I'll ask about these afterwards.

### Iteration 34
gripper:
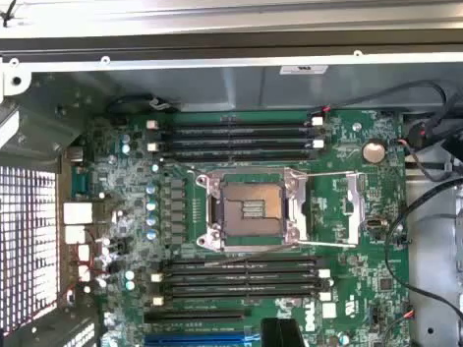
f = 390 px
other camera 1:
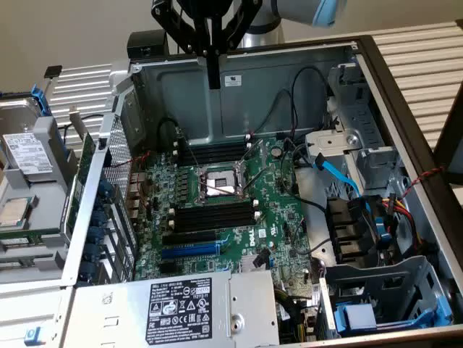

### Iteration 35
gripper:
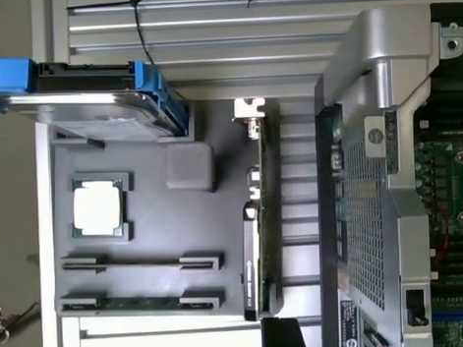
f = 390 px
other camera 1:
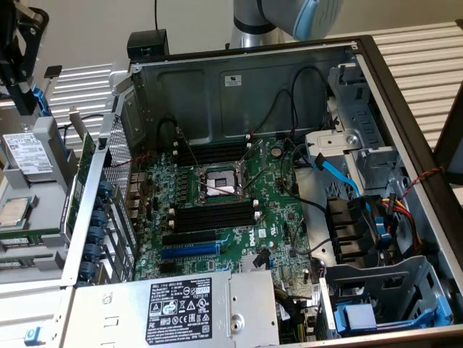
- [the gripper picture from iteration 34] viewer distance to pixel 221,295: 352 mm
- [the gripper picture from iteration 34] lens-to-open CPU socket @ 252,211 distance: 355 mm
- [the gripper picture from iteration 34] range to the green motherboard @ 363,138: 356 mm
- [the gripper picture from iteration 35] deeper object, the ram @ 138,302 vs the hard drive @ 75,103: the ram
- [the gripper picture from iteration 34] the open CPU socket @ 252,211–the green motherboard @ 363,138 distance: 124 mm
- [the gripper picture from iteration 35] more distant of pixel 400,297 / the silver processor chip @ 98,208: the silver processor chip @ 98,208
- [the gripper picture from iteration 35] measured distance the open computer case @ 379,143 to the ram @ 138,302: 260 mm
